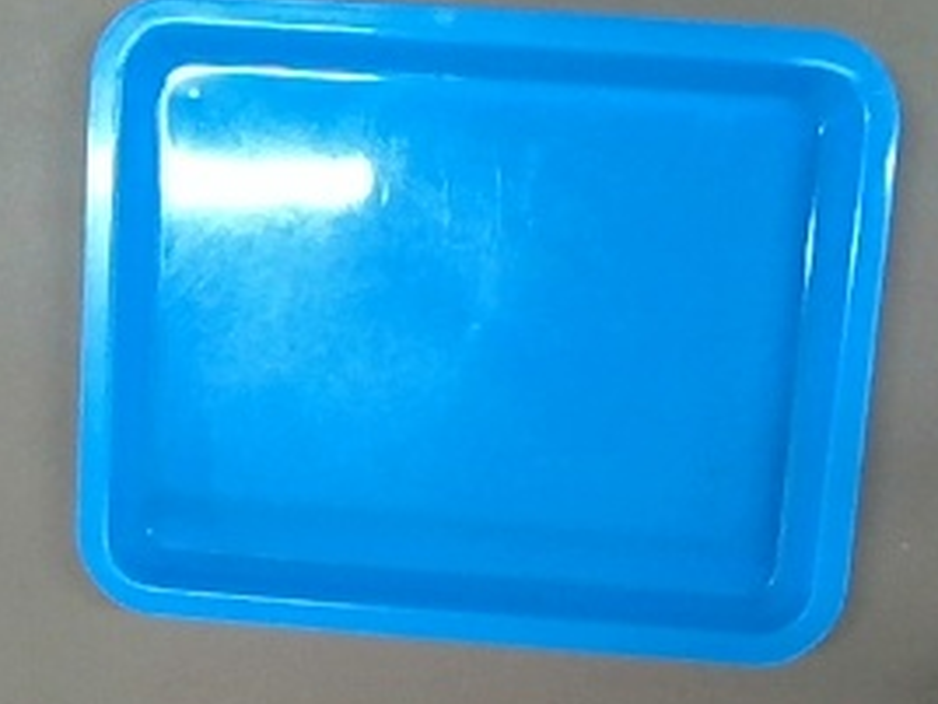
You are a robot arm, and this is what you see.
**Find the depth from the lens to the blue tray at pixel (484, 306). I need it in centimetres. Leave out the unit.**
59.7

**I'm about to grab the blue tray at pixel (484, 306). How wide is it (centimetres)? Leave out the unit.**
33.4

